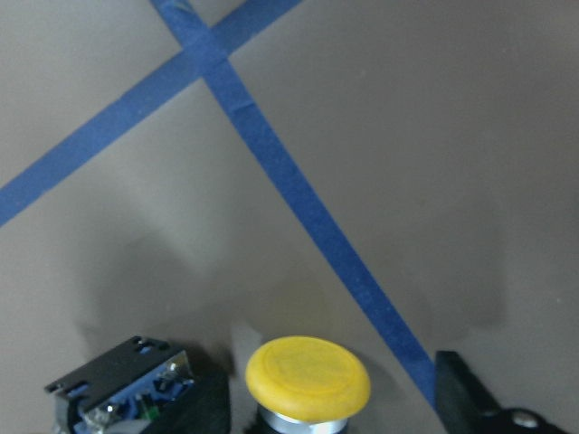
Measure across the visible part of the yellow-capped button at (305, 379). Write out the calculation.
True size ≈ 3.9 cm
Endpoints: (246, 379), (368, 379)
Size in the image = 368 - 246 = 122 px
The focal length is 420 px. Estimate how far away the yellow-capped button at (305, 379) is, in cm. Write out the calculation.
Distance from the camera = focal length × true size / size in the image = 420 × 3.9 / 122 = 13.4 cm
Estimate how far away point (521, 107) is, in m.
0.137
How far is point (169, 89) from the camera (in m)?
0.138
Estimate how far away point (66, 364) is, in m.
0.156
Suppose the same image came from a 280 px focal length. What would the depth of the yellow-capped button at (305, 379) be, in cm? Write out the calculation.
Distance from the camera = focal length × true size / size in the image = 280 × 3.9 / 122 = 9.0 cm
